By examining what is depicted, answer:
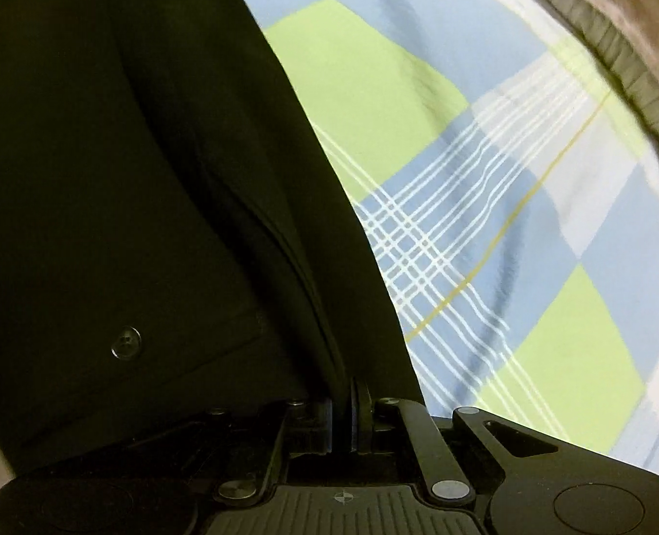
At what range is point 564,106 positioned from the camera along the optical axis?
0.891 ft

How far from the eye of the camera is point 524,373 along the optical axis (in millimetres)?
221

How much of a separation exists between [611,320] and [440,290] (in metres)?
0.180

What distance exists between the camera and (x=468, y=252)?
225 millimetres

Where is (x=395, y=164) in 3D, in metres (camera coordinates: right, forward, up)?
(0.042, 0.227, 0.067)

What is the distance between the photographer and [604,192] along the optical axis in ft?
0.863

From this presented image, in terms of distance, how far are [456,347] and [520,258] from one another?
83mm

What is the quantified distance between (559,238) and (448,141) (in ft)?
0.382

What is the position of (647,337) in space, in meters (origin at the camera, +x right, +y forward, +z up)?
(0.313, 0.250, -0.062)

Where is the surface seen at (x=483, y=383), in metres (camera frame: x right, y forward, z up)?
(0.100, 0.212, -0.074)

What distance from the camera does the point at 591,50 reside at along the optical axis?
300 millimetres

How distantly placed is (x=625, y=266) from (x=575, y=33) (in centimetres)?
29.5

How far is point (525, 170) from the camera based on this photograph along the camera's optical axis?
24.8 cm

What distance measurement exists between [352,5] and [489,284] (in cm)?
25.1

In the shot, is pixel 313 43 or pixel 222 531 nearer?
pixel 222 531

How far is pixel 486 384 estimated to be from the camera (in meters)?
0.213

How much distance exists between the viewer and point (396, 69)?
242 millimetres

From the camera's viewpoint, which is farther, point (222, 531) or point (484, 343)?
point (484, 343)

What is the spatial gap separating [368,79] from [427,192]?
95 millimetres

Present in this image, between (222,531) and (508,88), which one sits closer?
(222,531)

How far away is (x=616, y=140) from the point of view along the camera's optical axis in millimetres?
281
